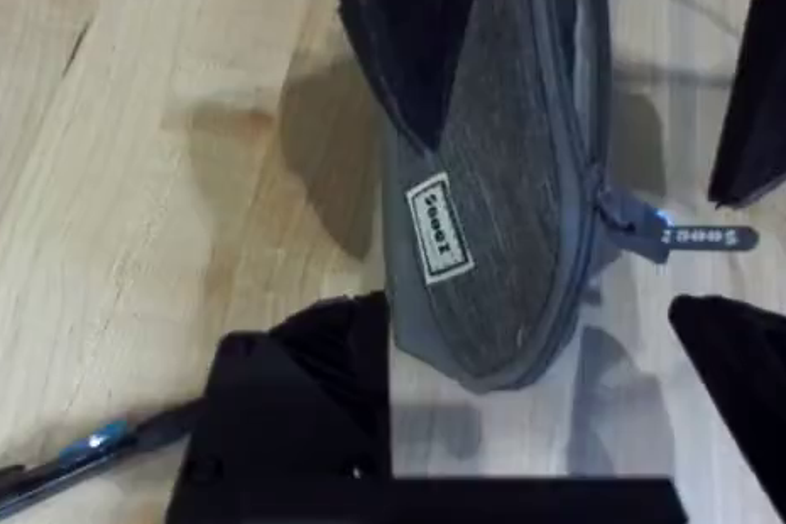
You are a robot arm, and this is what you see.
Prompt: Give an estimate of the overall length of the small white label at (443, 249). I need it in centimeters. Leave out the unit.
Response: 3.7

Prompt: the depth at the small white label at (443, 249) in centimeters? Leave out the unit.
Response: 21.9

